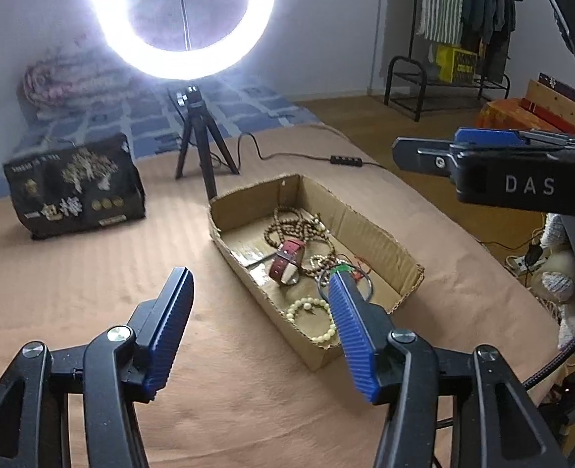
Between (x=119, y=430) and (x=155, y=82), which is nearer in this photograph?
(x=119, y=430)

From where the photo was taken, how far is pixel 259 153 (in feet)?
2.120

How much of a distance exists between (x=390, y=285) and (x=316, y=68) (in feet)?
6.016

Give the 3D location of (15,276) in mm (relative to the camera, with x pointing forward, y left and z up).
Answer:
(335, 421, -85)

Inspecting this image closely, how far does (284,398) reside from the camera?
0.918 ft

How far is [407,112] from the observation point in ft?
6.102

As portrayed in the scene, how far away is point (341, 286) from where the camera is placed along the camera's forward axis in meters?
0.121

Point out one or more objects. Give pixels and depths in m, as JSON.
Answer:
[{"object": "box", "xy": [387, 242], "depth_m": 0.380}, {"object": "tan cover", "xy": [60, 282], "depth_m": 0.349}]

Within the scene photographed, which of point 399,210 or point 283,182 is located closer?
point 283,182

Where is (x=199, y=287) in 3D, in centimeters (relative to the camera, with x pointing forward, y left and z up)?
(37.8, 11.2, -7.0)

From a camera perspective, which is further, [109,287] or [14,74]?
[14,74]

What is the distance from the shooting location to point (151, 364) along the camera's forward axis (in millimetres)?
75

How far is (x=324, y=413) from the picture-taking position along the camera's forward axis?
0.882 feet

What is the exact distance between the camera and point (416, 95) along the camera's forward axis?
2185mm

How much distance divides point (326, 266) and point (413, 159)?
0.263 m

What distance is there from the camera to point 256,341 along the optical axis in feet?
1.074

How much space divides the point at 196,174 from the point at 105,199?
0.205m

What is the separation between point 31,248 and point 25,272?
0.060 meters
